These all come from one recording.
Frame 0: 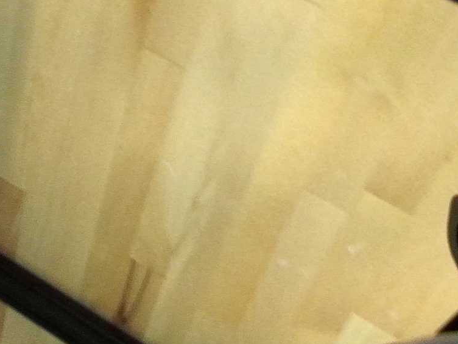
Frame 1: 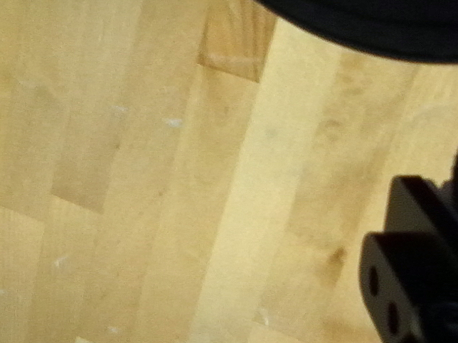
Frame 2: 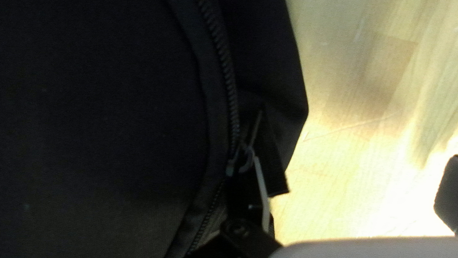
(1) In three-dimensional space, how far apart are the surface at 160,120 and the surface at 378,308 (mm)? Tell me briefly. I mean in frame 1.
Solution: That's roughly 201 millimeters.
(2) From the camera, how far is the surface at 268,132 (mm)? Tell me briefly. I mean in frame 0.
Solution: 340 millimeters, roughly.
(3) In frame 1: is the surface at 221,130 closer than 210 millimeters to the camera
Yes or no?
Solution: No
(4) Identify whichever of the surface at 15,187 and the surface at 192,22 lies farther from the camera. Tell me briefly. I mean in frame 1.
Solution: The surface at 15,187.
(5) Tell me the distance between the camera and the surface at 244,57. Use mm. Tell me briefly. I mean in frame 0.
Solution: Estimated at 328 millimeters.
